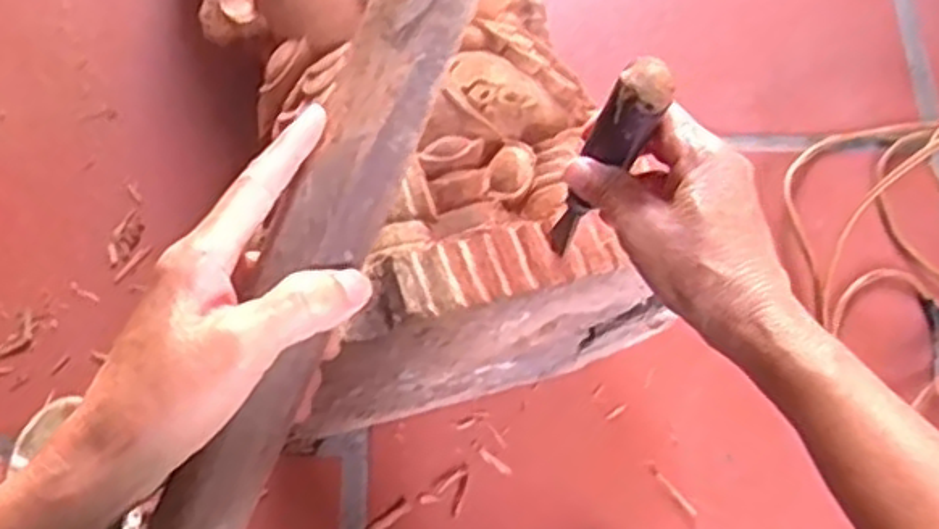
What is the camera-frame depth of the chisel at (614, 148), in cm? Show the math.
Opposite edges: (661, 61), (552, 250)
True span parallel to the image plane ≈ 11.0 cm
Apparent span = √((661 − 552)² + (250 − 61)²) = 218 px
Focal length ≈ 910 px
Depth = focal length × true span ÷ apparent span = 910 × 11.0 ÷ 218 = 45.9 cm
